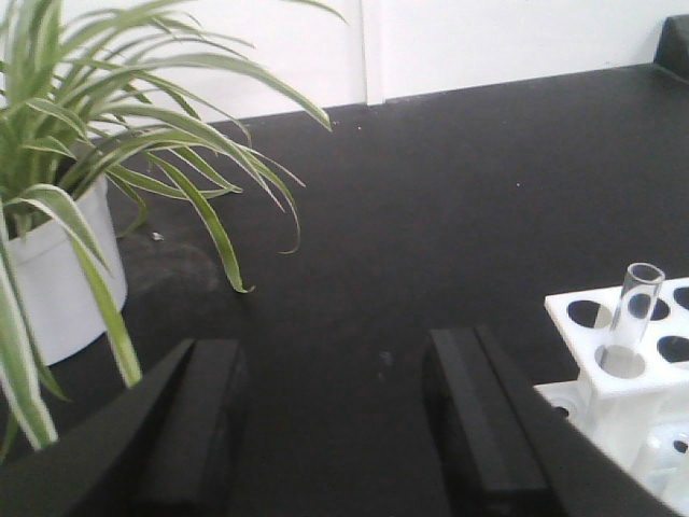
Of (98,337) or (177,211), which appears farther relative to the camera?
(177,211)

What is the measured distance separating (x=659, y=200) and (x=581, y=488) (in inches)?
21.95

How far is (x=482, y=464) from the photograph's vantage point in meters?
0.077

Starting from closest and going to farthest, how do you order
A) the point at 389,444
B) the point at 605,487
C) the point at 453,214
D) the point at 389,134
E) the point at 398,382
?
the point at 605,487, the point at 389,444, the point at 398,382, the point at 453,214, the point at 389,134

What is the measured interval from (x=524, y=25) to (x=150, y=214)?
0.576 metres

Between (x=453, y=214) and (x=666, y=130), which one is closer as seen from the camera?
(x=453, y=214)

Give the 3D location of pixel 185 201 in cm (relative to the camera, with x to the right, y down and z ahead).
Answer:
(-17.1, -4.0, 61.4)

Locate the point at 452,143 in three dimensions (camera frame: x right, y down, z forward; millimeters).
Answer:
(149, -116, 671)

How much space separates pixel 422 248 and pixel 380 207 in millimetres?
82

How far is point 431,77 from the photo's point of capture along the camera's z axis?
0.790 meters

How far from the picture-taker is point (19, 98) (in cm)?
36.2

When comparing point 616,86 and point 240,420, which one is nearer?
point 240,420

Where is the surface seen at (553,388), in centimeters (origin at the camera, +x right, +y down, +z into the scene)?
(14.8, 10.3, 36.2)

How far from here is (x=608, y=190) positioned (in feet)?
1.841

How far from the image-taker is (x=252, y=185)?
0.628 m

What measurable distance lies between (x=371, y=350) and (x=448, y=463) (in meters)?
0.324

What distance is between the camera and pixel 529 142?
0.654 m

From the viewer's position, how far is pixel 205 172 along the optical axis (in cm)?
60.8

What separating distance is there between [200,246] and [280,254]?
0.285 feet

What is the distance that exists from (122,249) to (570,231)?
1.462ft

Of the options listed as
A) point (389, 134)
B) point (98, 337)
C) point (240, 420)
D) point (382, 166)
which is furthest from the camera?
point (389, 134)

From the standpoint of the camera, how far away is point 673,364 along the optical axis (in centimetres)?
27.3

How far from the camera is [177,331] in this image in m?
0.450
